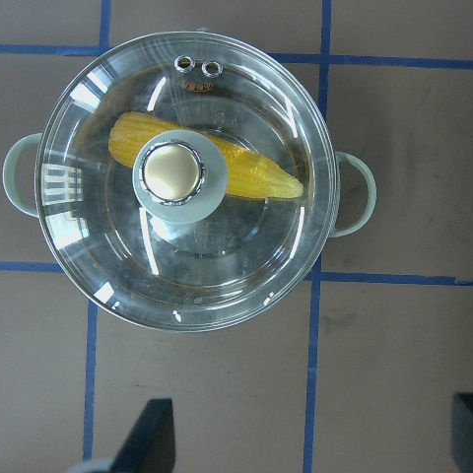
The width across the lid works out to 25 centimetres.
